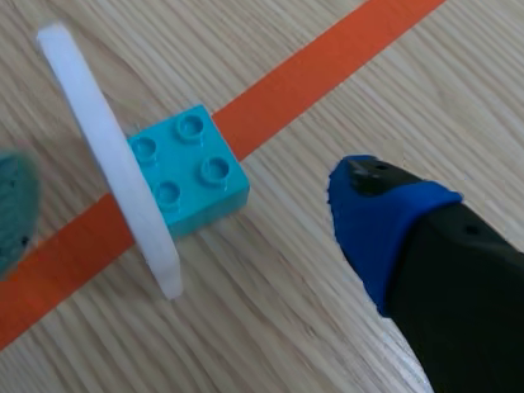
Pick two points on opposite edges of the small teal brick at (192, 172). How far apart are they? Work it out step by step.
Physical span ≈ 3.4 cm
Edges: (165, 119), (215, 218)
Apparent span = √((215 − 165)² + (218 − 119)²) = 111 px
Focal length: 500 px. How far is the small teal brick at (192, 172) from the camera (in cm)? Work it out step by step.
Distance = focal length × physical span ÷ apparent span = 500 × 3.4 ÷ 111 = 15.3 cm
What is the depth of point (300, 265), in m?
0.16
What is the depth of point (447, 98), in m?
0.18
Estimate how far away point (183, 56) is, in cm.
18.9
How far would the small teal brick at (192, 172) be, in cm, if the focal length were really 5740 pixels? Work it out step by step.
Distance = focal length × physical span ÷ apparent span = 5740 × 3.4 ÷ 111 = 175.8 cm
